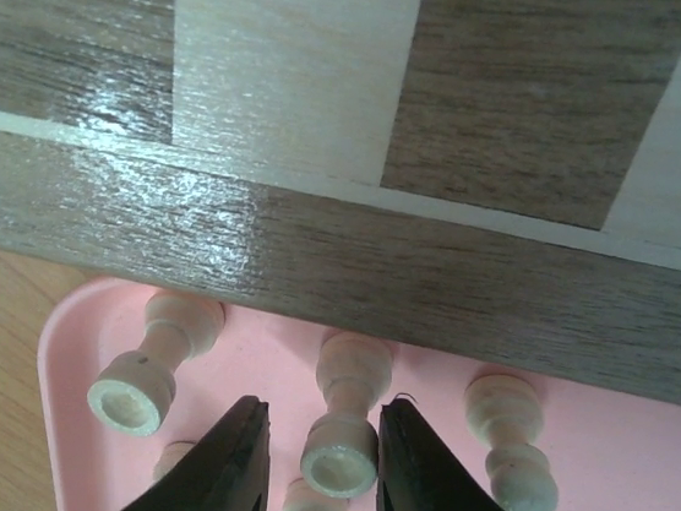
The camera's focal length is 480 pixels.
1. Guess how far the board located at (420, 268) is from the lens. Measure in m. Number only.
0.073
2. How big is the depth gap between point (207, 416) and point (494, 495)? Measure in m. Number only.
0.035
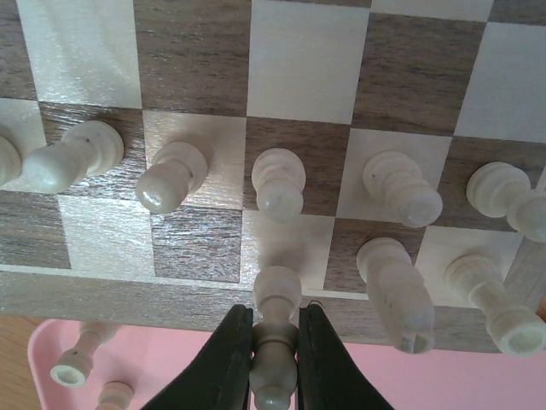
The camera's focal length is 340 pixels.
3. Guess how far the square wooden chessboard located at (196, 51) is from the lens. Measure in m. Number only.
0.090
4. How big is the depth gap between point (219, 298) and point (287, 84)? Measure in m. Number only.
0.032
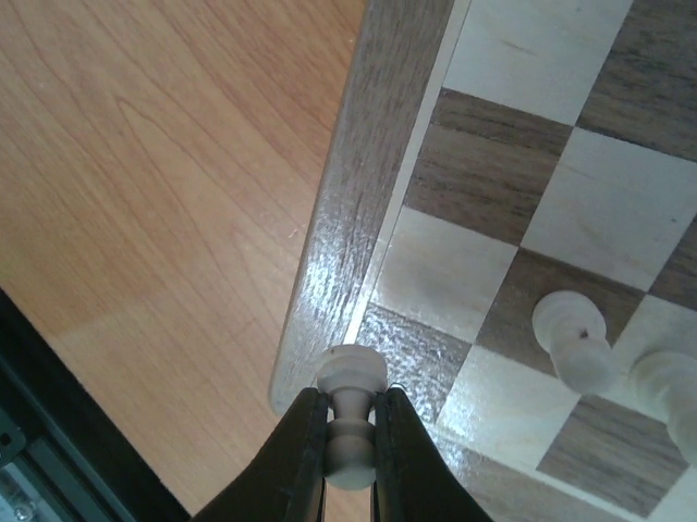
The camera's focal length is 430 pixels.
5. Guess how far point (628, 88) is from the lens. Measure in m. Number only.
0.088
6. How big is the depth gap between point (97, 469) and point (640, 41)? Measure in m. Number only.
0.146
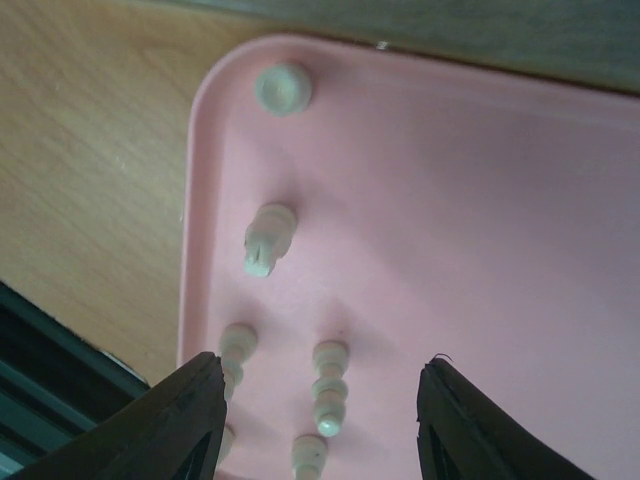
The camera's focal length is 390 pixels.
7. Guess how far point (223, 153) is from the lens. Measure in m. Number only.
0.148
